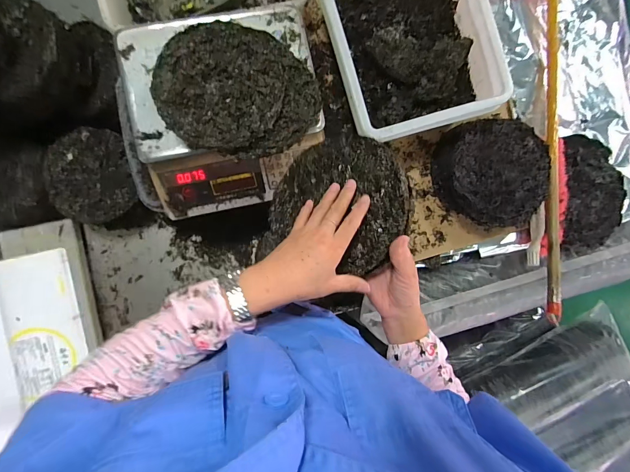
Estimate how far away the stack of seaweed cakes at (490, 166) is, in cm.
69.5
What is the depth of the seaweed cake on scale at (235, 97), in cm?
51.1
